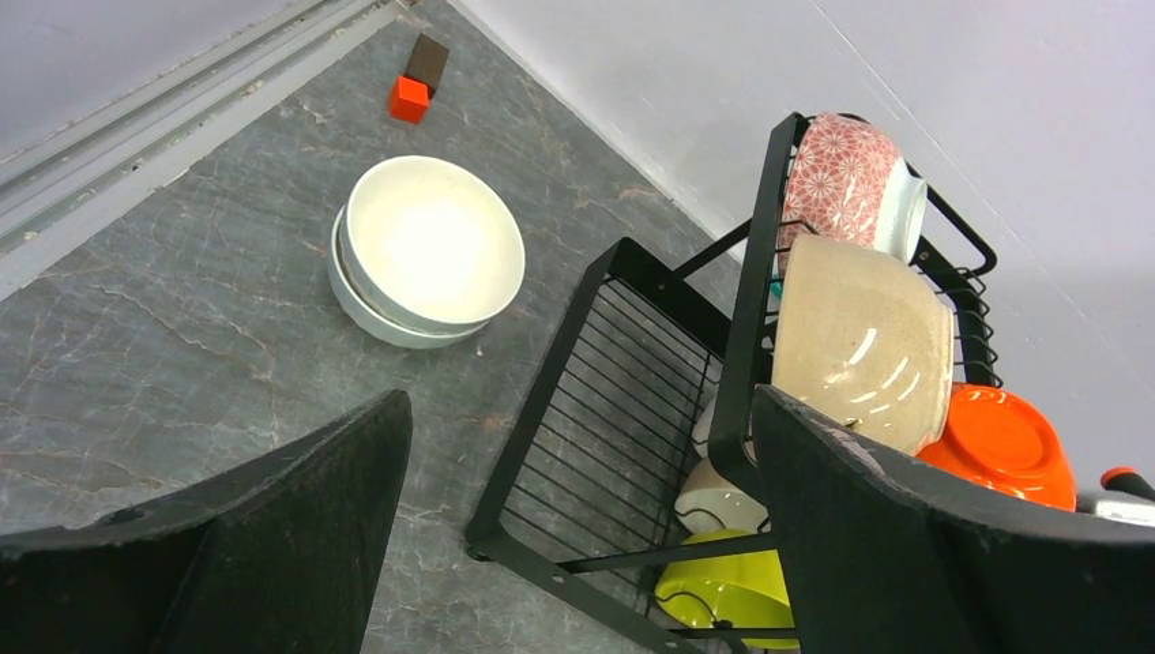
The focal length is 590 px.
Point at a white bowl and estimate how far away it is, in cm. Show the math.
Pixel: (431, 237)
Edge pixels: (346, 217), (521, 276)
Span in pixels = sqrt((521 - 346)**2 + (276 - 217)**2) = 185 px
Real span ~ 11.3 cm
Distance = focal length * real span / span in pixels = 590 * 11.3 / 185 = 36.0 cm
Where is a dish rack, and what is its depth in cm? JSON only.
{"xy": [575, 523], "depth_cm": 44.8}
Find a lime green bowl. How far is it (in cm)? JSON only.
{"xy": [723, 586], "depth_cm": 41.9}
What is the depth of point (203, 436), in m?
0.33
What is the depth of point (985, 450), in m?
0.28
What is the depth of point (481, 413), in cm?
44.0
